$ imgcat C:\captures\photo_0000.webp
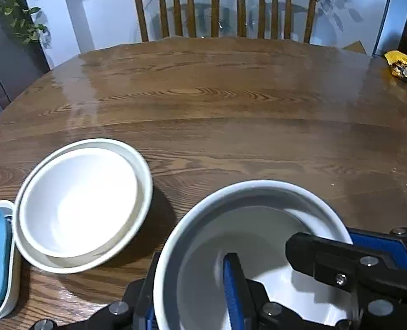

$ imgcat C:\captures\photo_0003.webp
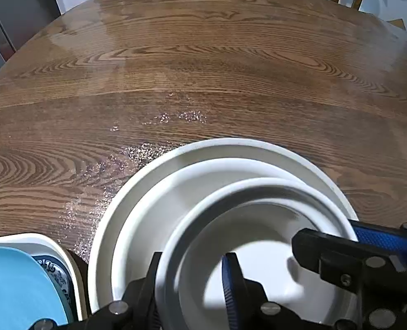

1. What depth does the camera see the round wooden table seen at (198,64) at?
The estimated depth of the round wooden table seen at (198,64) from the camera is 25.1 cm.
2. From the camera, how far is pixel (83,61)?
In camera coordinates, pixel (83,61) has a depth of 26.2 cm.
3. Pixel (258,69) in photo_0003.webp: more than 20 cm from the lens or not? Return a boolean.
True
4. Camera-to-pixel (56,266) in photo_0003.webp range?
The camera sees pixel (56,266) in photo_0003.webp at a depth of 13.6 cm.
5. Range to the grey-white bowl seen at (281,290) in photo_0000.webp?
The distance between the lens and the grey-white bowl seen at (281,290) in photo_0000.webp is 11.5 cm.
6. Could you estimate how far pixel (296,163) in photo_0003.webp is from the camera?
The camera is separated from pixel (296,163) in photo_0003.webp by 12.8 cm.
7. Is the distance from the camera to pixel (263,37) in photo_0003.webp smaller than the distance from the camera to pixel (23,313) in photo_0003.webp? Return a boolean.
False
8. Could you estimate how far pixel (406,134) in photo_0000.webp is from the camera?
The camera sees pixel (406,134) in photo_0000.webp at a depth of 33.6 cm.
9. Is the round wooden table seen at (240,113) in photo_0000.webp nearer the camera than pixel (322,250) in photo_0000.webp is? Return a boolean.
False
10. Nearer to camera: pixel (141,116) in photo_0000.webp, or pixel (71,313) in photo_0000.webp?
Of pixel (141,116) in photo_0000.webp and pixel (71,313) in photo_0000.webp, the one in front from the camera's view is pixel (71,313) in photo_0000.webp.
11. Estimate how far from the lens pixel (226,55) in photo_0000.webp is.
Pixel (226,55) in photo_0000.webp lies at roughly 48.6 cm from the camera.
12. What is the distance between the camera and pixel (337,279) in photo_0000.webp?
From where the picture was taken, pixel (337,279) in photo_0000.webp is about 7.5 cm away.
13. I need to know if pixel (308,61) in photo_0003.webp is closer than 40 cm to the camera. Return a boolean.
True
